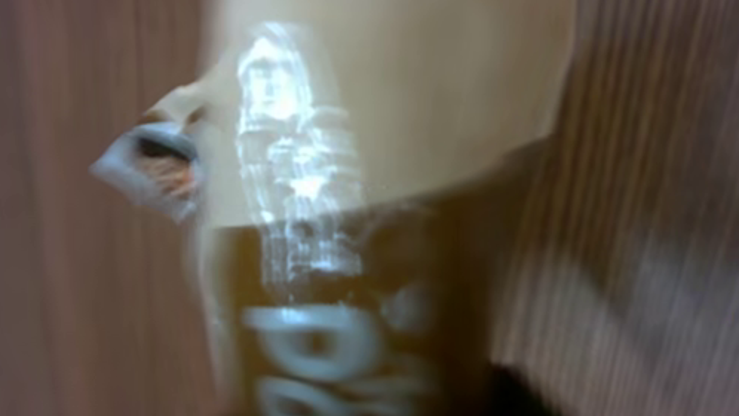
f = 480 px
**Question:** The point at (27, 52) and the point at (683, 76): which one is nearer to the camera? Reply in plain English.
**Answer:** The point at (683, 76) is the nearer one.

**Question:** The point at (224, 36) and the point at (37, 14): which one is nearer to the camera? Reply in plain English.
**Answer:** The point at (224, 36) is the nearer one.

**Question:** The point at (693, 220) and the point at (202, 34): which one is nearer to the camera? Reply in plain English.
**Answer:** The point at (693, 220) is the nearer one.

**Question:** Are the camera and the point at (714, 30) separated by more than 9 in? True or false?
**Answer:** false

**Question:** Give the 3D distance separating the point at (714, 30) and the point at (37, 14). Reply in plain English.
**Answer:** That's roughly 16.8 in.

